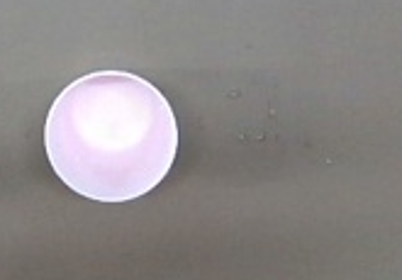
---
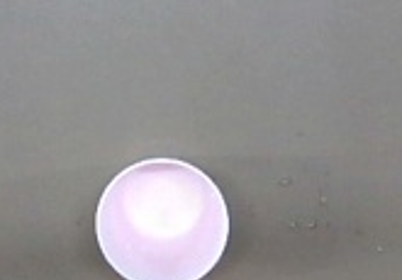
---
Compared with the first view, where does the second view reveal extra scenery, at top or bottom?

top

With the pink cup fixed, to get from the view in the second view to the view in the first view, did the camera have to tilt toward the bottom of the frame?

yes

